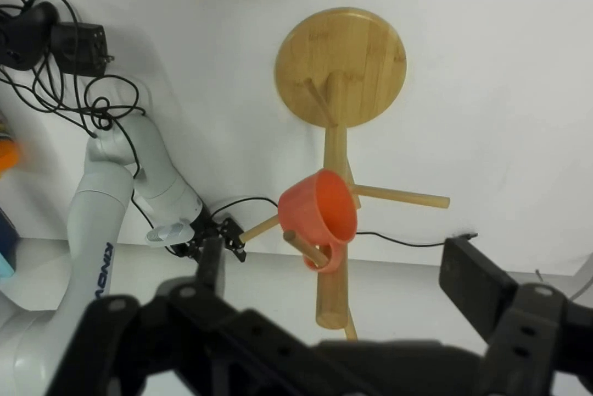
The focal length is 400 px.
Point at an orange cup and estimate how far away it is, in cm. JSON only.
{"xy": [315, 204], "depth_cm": 26.8}
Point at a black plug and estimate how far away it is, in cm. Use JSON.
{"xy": [87, 64], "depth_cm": 50.0}
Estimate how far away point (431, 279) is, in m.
0.747
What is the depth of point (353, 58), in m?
0.479
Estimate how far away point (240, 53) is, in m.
0.508
